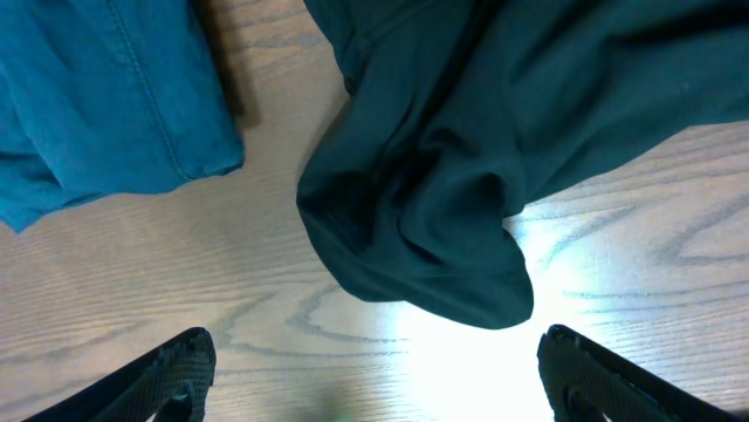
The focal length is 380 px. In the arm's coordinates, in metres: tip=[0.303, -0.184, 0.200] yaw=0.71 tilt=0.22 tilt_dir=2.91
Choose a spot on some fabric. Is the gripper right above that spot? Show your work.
Fabric: pixel (521, 93)
Spot straight below the gripper: (406, 204)
Error right in the picture ≈ 0.070 m
Error up in the picture ≈ 0.066 m
Picture right, in the arm's axes = (cos(yaw), sin(yaw)) = (cos(0.71), sin(0.71)) = (0.758, 0.652)
Picture up, in the arm's axes = (-sin(yaw), cos(yaw)) = (-0.652, 0.758)
Move = error right × picture right + error up × picture up = 0.070 × (0.758, 0.652) + 0.066 × (-0.652, 0.758) = (0.010, 0.096) m
New position = tip + move = (0.303, -0.184) + (0.010, 0.096) = (0.313, -0.088) m
Distance to move = √(0.010² + 0.096²) = 0.097 m
Lined up (within 0.02 m)? 0.097 ≥ 0.02, so no
